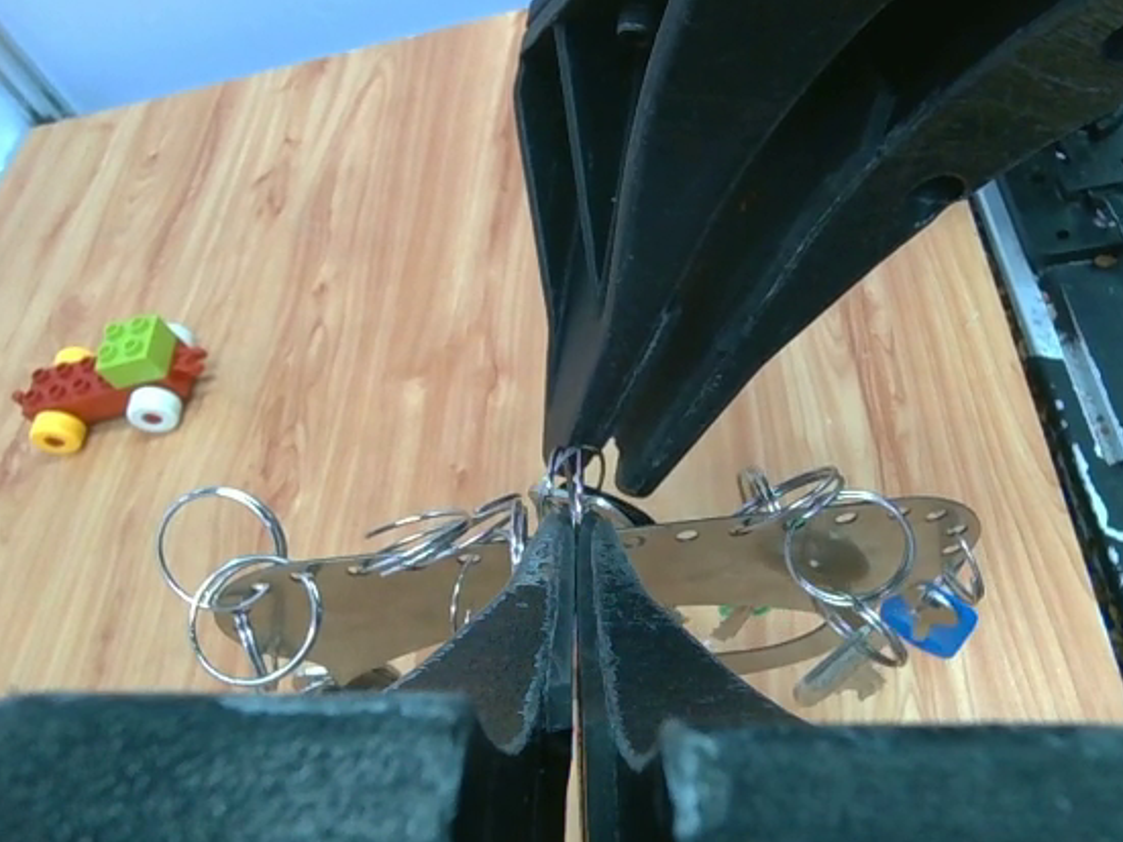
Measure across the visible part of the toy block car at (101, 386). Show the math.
Actual size ≈ 11.0 cm
Edges: (21, 407), (205, 361)
Size in pixels = √((205 - 21)² + (407 - 361)²) = 190 px
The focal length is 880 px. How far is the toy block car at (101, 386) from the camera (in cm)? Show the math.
Distance from the camera = focal length · actual size / size in pixels = 880 · 11.0 / 190 = 50.9 cm
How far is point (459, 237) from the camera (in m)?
0.532
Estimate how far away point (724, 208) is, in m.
0.124
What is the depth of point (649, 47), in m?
0.140
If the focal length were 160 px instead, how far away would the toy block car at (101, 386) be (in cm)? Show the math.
Distance from the camera = focal length · actual size / size in pixels = 160 · 11.0 / 190 = 9.3 cm
